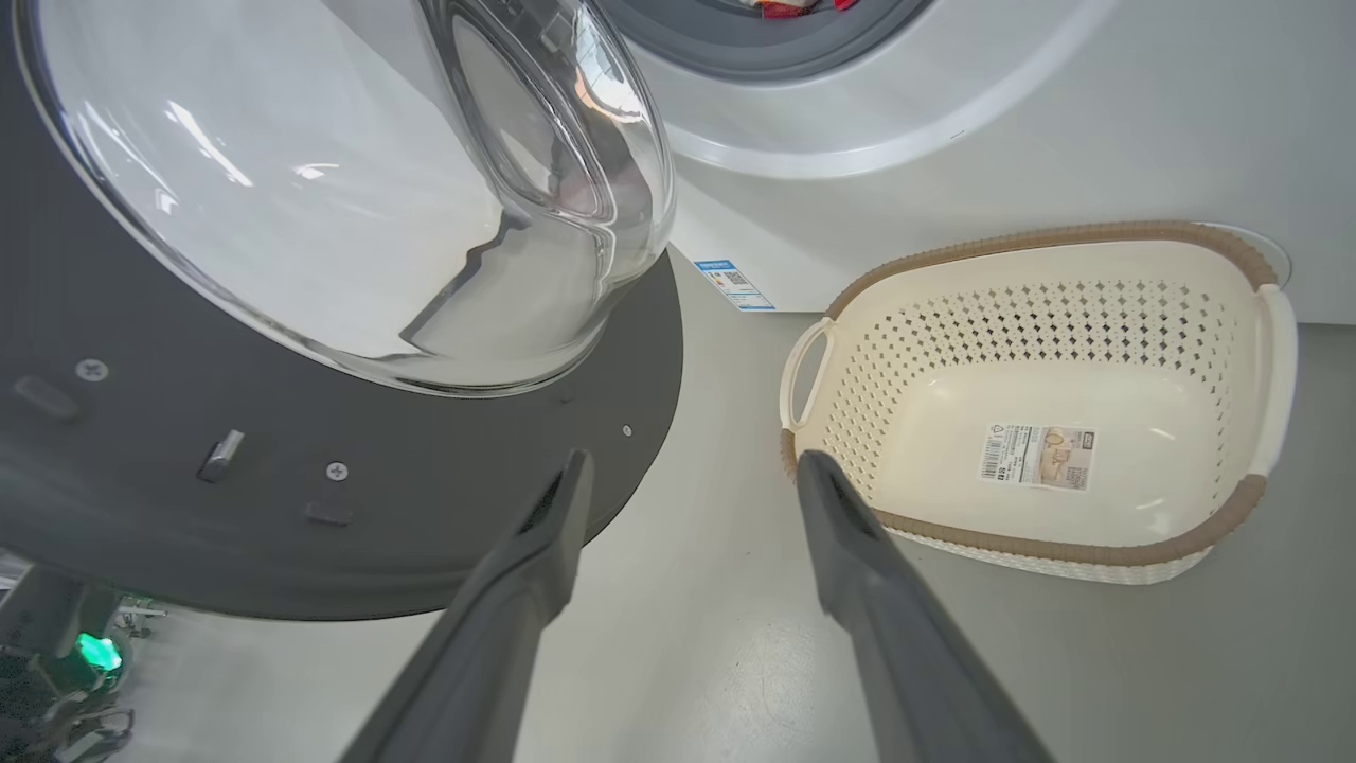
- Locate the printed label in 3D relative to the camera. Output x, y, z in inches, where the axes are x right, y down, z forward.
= (11.8, 2.4, 17.1)
